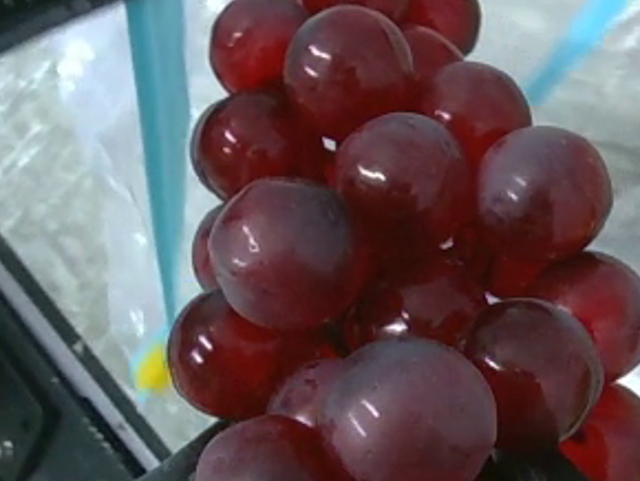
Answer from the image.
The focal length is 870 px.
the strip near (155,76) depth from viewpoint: 0.201 metres
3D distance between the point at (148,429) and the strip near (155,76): 0.248 metres
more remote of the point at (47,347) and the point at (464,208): the point at (47,347)
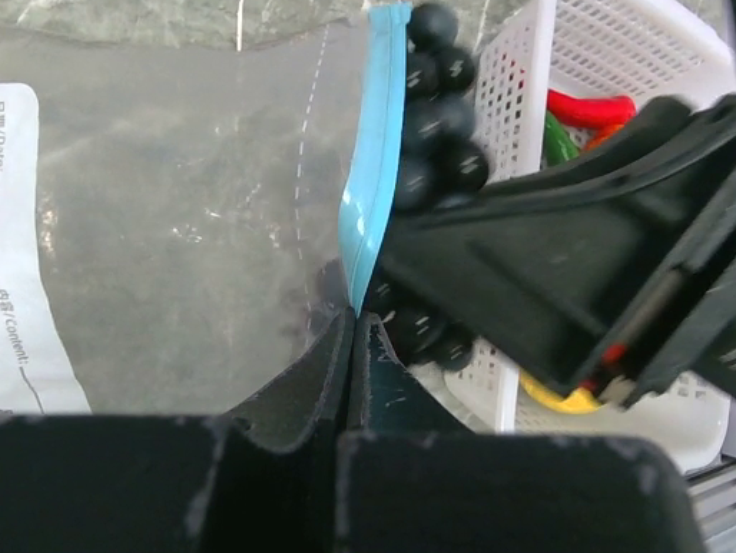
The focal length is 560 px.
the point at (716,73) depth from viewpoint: 0.464 metres
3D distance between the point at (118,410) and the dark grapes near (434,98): 0.246 metres
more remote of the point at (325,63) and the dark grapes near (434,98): the point at (325,63)
